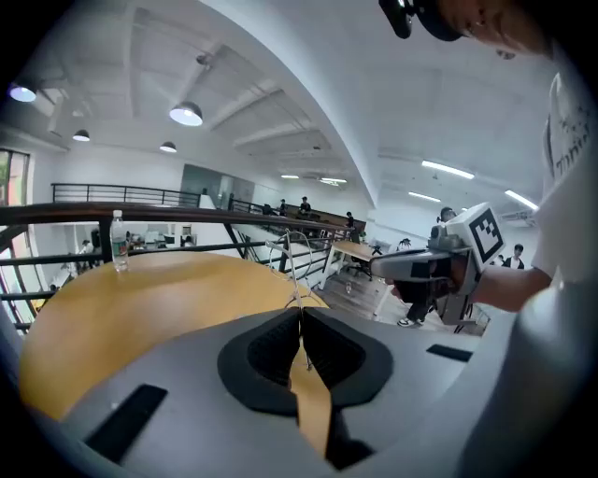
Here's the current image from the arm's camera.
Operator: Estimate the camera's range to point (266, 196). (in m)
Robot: 7.348 m.
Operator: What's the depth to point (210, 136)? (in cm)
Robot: 435.6 cm.
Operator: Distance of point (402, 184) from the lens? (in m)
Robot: 4.975 m.
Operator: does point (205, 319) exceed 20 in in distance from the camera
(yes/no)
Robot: No.
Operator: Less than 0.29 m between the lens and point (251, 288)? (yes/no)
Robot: No.
